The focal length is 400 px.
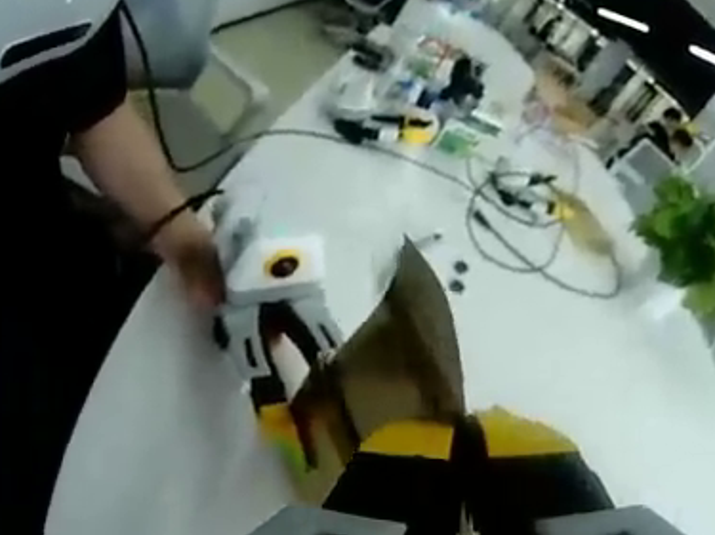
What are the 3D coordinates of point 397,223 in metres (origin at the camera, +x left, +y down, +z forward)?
(-0.060, -0.066, 0.603)

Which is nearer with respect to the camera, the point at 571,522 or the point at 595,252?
the point at 571,522

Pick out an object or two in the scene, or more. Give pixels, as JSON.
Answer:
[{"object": "thin brownish mask", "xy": [401, 347]}]

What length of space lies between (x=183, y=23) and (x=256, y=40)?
2.181 meters

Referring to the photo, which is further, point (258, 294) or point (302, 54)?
point (302, 54)

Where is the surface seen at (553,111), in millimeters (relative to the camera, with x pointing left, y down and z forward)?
(-683, -562, 1244)

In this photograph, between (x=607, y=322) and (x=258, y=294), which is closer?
(x=258, y=294)

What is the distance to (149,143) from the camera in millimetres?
400

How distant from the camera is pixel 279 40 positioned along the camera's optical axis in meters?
3.050

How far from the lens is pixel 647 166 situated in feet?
8.324

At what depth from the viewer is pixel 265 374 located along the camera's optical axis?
27.5 cm

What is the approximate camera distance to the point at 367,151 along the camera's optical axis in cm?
71.1

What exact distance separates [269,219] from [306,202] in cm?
27.5

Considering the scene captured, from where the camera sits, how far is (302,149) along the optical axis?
63.0 centimetres

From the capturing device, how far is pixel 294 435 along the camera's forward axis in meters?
0.252

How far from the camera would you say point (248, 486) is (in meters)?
0.287

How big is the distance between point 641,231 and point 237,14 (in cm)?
344.0

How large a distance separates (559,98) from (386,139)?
3.395ft
